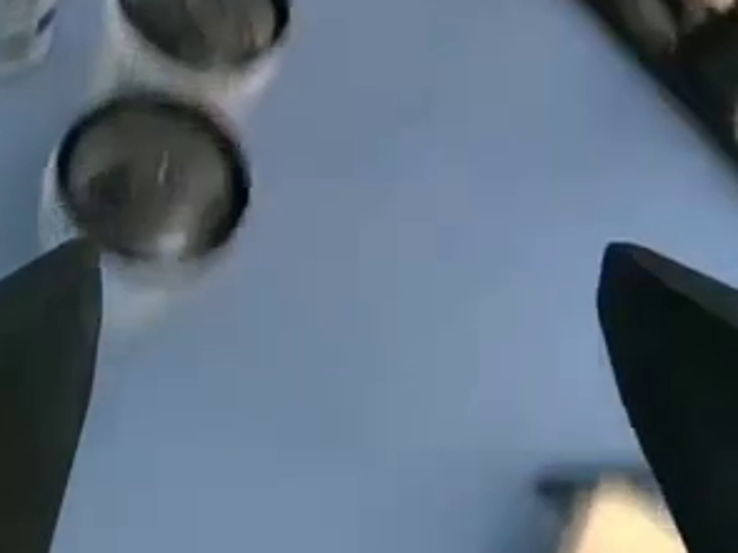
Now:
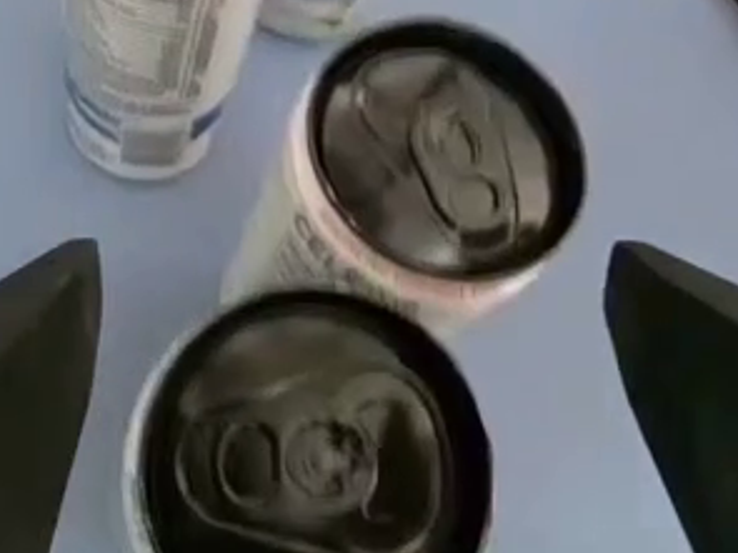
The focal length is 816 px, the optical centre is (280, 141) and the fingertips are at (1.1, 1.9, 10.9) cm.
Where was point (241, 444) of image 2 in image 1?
[107, 183]
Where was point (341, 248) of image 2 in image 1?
[152, 72]
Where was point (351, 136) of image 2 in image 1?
[149, 8]
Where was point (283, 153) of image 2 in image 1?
[106, 27]
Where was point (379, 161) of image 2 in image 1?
[170, 19]
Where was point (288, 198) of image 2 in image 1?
[114, 52]
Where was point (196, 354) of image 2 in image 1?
[70, 143]
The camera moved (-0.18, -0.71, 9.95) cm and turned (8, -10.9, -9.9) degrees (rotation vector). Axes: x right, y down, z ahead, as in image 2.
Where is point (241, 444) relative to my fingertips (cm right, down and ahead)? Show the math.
Same point in image 1: (107, 183)
Lens distortion: small
Without the rotation = (107, 183) rotated by (-8, 10.9, 9.9) degrees = (248, 279)
Parallax in y = 279 - 444 = -165 px
Pixels from centre = 279 - 141 = 138 px
Depth = (focal length * move down - pixels from centre * move ahead) / parallax = (816 * (-0.71) - 138 * 9.95) / (-165) = (-579.36 - 1373.1) / (-165) = -1952.46 / (-165) = 11.8 cm
Right of the camera = (x - centre x) * depth / focal length = (241 - 280) * 11.8 / 816 = -0.6 cm
Down from the camera = (y - centre y) * depth / focal length = (444 - 141) * 11.8 / 816 = 4.4 cm
Offset = (right, down, depth) - fingertips = (-0.6, 4.4, 11.8) - (1.1, 1.9, 10.9) = (-1.7, 2.5, 0.9) cm
If I closed now, would that point be between the fingertips? no
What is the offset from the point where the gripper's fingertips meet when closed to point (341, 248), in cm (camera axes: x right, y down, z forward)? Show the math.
Same point in image 1: (152, 72)
Lens distortion: small
Without the rotation = (152, 72) rotated by (-8, 10.9, 9.9) degrees = (312, 179)
Parallax in y = 179 - 248 = -69 px
Pixels from centre = 179 - 141 = 38 px
Depth = (focal length * move down - pixels from centre * move ahead) / parallax = (816 * (-0.71) - 38 * 9.95) / (-69) = (-579.36 - 378.1) / (-69) = -957.46 / (-69) = 13.9 cm
Right of the camera = (x - centre x) * depth / focal length = (341 - 280) * 13.9 / 816 = 1.0 cm
Down from the camera = (y - centre y) * depth / focal length = (248 - 141) * 13.9 / 816 = 1.8 cm
Offset = (right, down, depth) - fingertips = (1.0, 1.8, 13.9) - (1.1, 1.9, 10.9) = (-0.1, -0.1, 3.0) cm
If I closed now, would that point be between the fingertips? no
